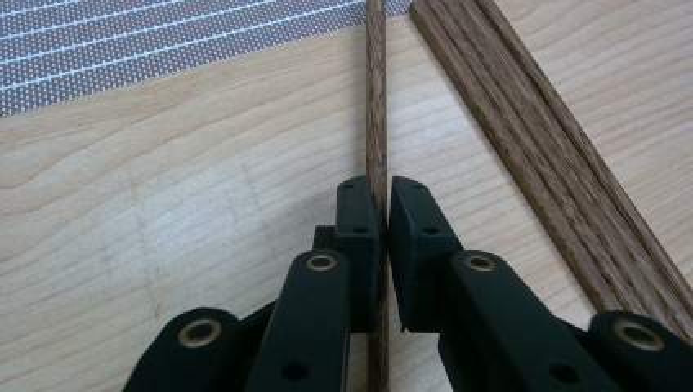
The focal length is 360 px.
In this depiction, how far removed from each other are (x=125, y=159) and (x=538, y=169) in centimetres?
14.7

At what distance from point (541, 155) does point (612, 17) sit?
0.09 m

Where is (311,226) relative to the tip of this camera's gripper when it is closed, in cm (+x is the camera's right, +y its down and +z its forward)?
(-2.1, 0.3, 0.5)

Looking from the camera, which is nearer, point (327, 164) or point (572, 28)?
point (327, 164)

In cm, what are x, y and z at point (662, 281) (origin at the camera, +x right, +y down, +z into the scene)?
(10.4, 2.8, 11.6)

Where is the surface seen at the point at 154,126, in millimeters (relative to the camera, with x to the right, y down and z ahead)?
(-70, -26, 129)

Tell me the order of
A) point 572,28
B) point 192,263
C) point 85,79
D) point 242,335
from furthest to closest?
point 572,28 > point 85,79 > point 192,263 > point 242,335

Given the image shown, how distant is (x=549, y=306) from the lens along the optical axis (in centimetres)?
11.4

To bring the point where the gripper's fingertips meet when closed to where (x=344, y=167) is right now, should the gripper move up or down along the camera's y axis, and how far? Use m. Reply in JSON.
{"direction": "up", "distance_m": 0.018}

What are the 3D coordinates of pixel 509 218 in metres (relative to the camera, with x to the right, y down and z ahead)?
(0.057, 0.008, 0.124)

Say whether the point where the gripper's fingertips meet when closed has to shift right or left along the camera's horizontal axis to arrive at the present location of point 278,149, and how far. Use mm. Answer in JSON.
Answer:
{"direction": "left", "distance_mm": 34}

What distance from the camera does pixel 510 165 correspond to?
13.0cm

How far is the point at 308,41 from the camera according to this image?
148mm

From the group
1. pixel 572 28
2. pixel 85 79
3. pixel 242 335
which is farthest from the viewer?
pixel 572 28

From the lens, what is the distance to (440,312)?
80 mm

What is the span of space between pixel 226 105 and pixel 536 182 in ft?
0.39

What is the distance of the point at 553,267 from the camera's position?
119mm

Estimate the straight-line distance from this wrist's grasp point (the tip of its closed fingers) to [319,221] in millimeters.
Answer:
20

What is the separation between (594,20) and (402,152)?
0.12 metres

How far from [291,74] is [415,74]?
1.98 inches

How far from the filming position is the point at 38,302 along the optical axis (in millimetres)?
106

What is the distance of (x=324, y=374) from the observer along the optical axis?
0.156 feet

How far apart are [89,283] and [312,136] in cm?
8.6

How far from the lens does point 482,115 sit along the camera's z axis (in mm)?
135

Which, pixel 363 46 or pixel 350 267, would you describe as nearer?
pixel 350 267

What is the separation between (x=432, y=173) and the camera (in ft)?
0.42
